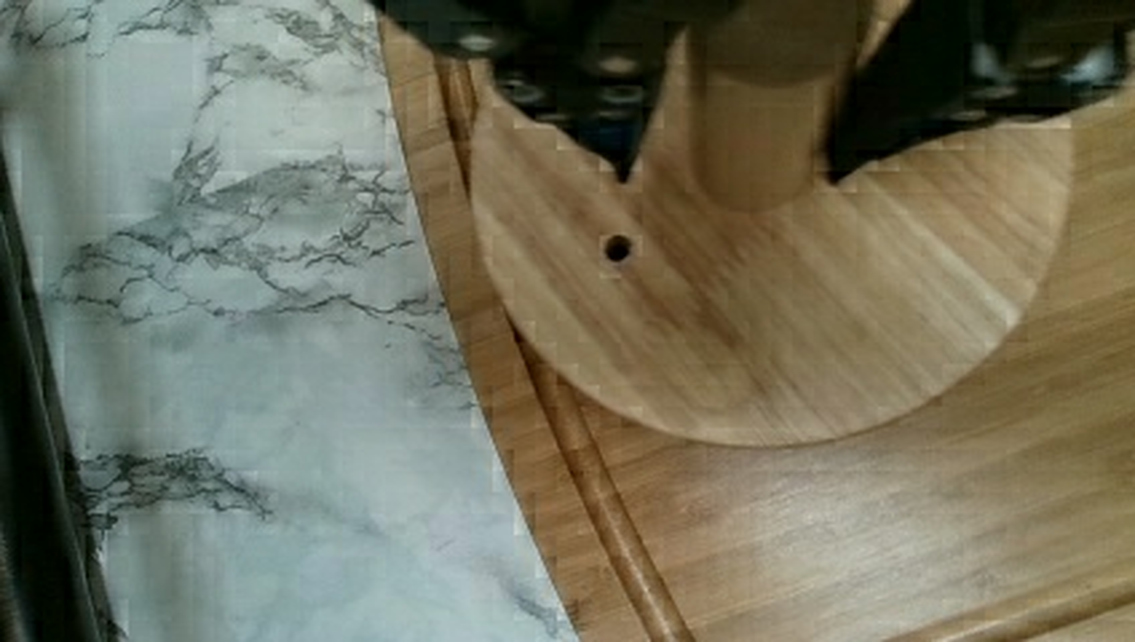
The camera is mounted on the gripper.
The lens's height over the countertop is 23.7cm.
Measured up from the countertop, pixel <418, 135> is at 1.8cm.
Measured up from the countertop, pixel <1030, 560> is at 1.5cm.
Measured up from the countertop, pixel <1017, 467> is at 1.6cm.
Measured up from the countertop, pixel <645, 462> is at 1.7cm.
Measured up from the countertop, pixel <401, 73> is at 1.8cm.
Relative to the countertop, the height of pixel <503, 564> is 0.0cm.
